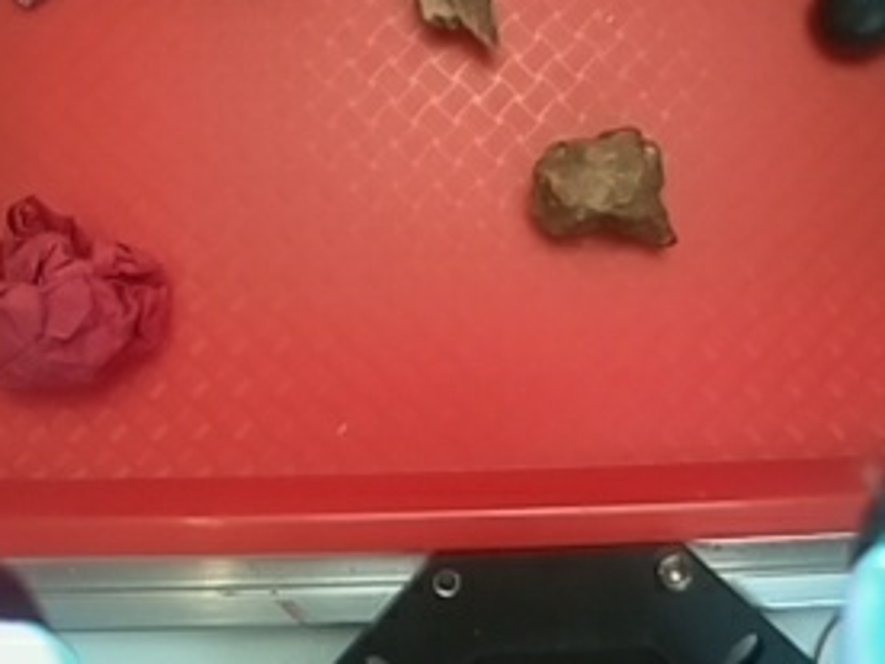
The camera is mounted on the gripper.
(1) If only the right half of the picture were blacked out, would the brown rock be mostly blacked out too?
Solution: yes
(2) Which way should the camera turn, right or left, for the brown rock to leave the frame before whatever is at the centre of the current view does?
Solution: left
